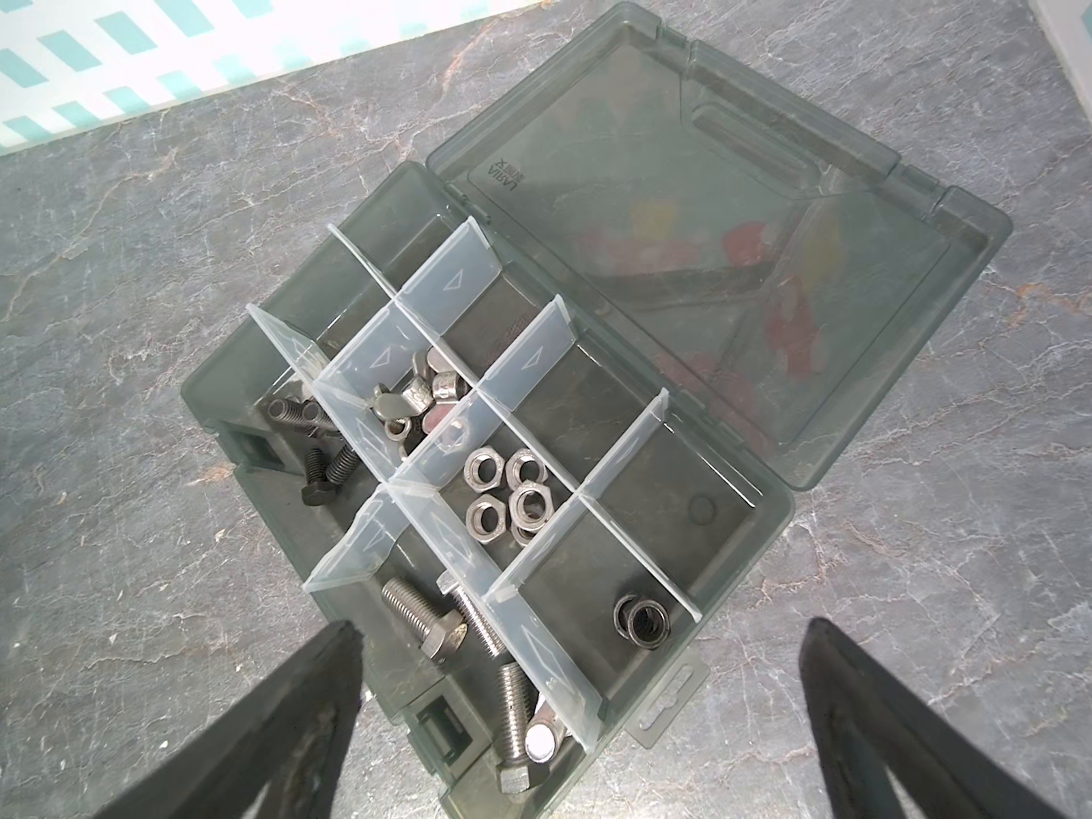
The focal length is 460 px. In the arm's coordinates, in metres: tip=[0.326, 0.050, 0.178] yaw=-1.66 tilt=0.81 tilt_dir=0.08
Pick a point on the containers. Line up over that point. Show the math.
Containers: pixel (773, 510)
Spot straight below the gripper: (629, 596)
Error right in the image ≈ 0.072 m
Error up in the image ≈ 0.038 m
Image right, in the arm's axes = (cos(yaw), sin(yaw)) = (cos(-1.66), sin(-1.66)) = (-0.089, -0.996)
Image up, in the arm's axes = (-sin(yaw), cos(yaw)) = (0.996, -0.089)
Move = error right * image right + error up * image up = 0.072 * (-0.089, -0.996) + 0.038 * (0.996, -0.089) = (0.031, -0.075) m
Goal = tip + move = (0.326, 0.050) + (0.031, -0.075) = (0.357, -0.025) m
Distance to move = sqrt(0.031^2 + (-0.075)^2) = 0.081 m
Lined up already (within 0.02 m)? 0.081 >= 0.02, so no
